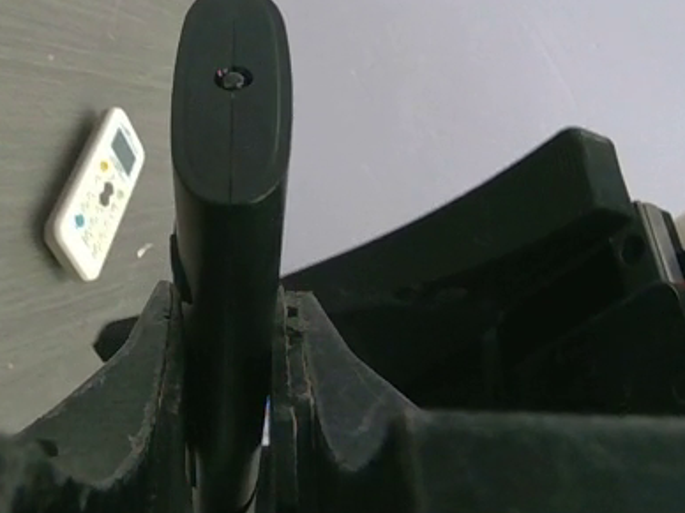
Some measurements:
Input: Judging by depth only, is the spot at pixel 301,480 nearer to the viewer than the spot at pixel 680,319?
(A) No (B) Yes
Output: B
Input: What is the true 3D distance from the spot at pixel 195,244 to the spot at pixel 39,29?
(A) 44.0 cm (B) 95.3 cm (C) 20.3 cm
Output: A
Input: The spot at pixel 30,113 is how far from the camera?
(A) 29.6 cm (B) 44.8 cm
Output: B
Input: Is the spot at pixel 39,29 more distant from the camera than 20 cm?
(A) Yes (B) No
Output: A
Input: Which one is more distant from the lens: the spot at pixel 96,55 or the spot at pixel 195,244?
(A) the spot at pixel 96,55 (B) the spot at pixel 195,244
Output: A
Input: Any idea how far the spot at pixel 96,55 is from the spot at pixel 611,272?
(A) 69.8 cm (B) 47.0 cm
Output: B
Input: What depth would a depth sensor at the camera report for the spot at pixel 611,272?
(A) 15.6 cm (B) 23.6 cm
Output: A
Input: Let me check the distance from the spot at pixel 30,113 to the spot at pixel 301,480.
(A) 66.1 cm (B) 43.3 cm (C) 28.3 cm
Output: B
